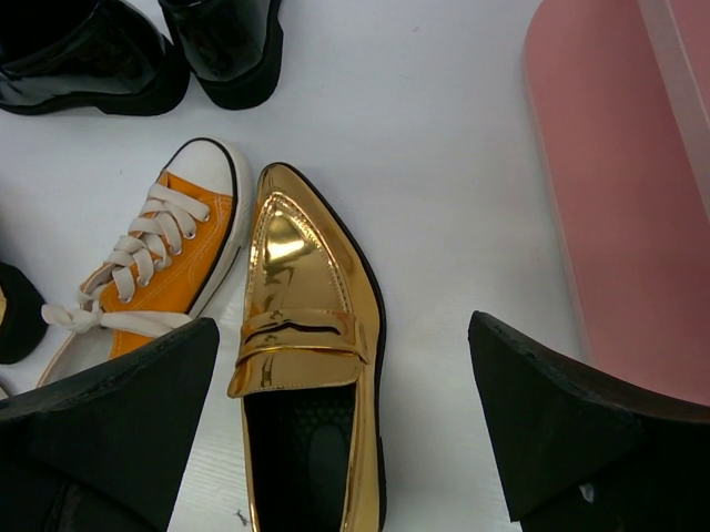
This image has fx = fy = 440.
In the camera's frame, with x right, y down, z forward, what is the (x, y, z) position of the orange sneaker in meters?
Answer: (-0.151, 0.006, 0.328)
What is the vector from the point where the gripper's fingertips close together to the gold loafer? Camera axes: x right, y down, z forward. Unit: meters.
Answer: (-0.026, 0.039, 0.113)
